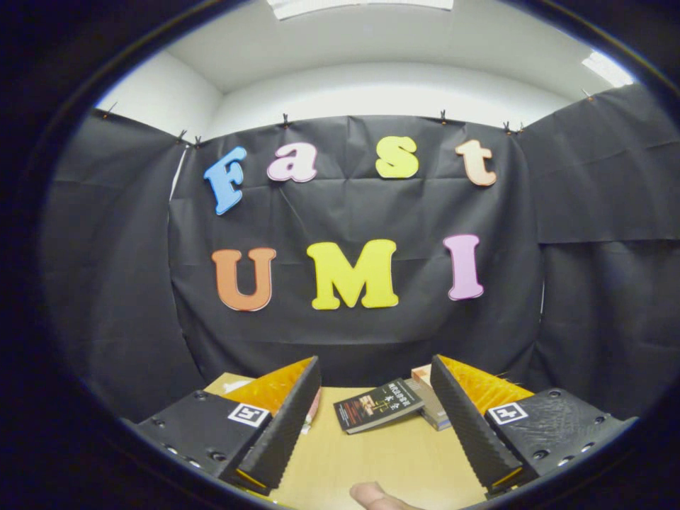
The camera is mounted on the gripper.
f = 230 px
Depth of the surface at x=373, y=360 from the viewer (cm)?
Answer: About 83.8 centimetres from the camera.
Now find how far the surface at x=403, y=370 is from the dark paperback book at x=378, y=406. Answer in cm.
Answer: Roughly 33.9 centimetres.
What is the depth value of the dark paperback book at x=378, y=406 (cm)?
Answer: About 52.3 centimetres.
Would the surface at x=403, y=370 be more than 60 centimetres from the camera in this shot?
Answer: yep
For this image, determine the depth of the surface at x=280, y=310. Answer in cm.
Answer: Looks like 91.3 centimetres.
